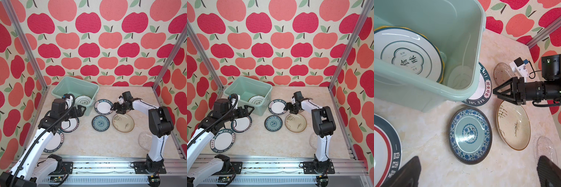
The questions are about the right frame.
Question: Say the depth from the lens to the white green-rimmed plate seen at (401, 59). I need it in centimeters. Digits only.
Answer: 33.9

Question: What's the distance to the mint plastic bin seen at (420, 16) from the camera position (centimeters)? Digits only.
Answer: 34.4

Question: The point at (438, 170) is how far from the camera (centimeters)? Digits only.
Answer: 31.4

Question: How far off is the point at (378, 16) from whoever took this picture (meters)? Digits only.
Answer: 0.365

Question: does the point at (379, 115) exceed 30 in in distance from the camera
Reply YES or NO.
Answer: NO

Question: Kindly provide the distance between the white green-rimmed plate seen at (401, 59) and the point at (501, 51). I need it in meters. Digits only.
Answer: 0.462

